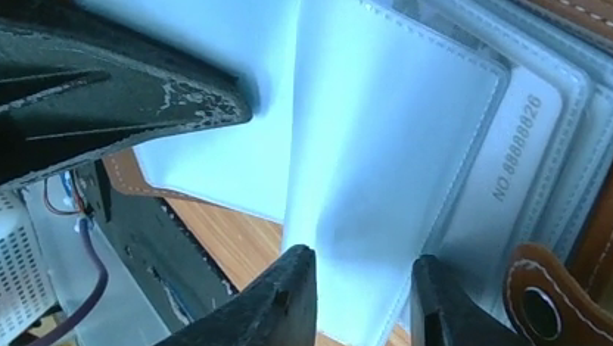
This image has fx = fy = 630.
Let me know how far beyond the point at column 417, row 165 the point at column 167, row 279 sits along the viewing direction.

The point at column 167, row 279 is 27.1 cm farther back.

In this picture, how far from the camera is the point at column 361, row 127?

Maybe 13.7 cm.

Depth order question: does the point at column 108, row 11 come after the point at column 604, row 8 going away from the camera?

Yep.

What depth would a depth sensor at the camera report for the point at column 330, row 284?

Estimated at 16.5 cm.

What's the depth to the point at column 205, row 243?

I'd estimate 32.1 cm.

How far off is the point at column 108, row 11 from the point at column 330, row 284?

Somewhere around 8.6 cm.

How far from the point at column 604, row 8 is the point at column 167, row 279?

Approximately 34.5 cm.

